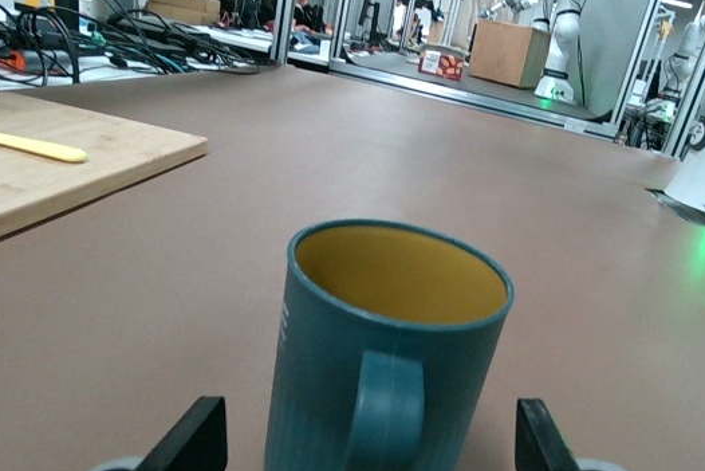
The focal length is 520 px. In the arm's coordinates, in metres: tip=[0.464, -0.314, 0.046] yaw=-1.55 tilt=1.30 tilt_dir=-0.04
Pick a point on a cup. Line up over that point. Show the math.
Cup: at (385, 383)
Where the gripper would land: (372, 409)
Gap right in the picture ≈ 0.001 m
Gap up in the picture ≈ -0.015 m (measured in the arm's xy plane; from this camera angle, the point appears above the landing spot)
Picture right, in the arm's axes = (cos(yaw), sin(yaw)) = (cos(-1.55), sin(-1.55)) = (0.021, -1.000)
Picture up, in the arm's axes = (-sin(yaw), cos(yaw)) = (1.000, 0.021)
Move = gap right · picture right + gap up · picture up = 0.001 · (0.021, -1.000) + (-0.015) · (1.000, 0.021) = (-0.015, -0.001) m
New position = tip + move = (0.464, -0.314) + (-0.015, -0.001) = (0.449, -0.315) m
Length of the move = √((-0.015)² + (-0.001)²) = 0.015 m
Lined up already (within 0.02 m)? 0.015 < 0.02, so yes
